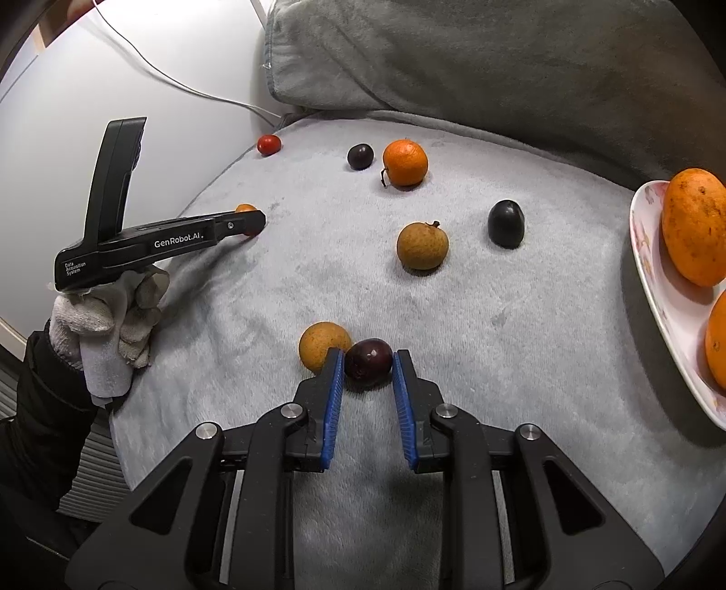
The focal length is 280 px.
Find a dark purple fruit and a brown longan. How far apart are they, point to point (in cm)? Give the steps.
Dark purple fruit: pixel (369, 357), depth ≈ 11.7 cm
Brown longan: pixel (323, 346), depth ≈ 12.6 cm
Gap in the image plane ≈ 2.1 cm
Depth gap = 12.6 − 11.7 = 0.9 cm
Total distance = √(gap in the image plane² + depth gap²) = √(2.1² + 0.9²) = 2.3 cm
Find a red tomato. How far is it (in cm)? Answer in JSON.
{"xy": [269, 144], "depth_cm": 32.1}
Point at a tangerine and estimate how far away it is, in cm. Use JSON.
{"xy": [405, 162], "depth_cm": 18.7}
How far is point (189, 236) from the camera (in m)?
0.150
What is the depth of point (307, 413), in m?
0.077
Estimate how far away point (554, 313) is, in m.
0.118
